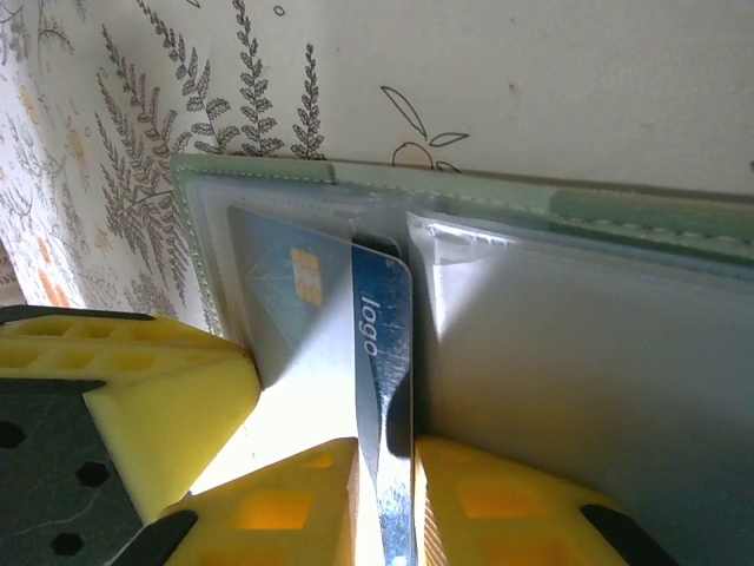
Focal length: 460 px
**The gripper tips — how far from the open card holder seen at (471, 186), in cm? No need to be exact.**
6

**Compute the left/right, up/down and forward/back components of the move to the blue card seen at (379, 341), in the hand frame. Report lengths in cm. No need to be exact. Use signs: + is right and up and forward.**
[0, 2, 1]

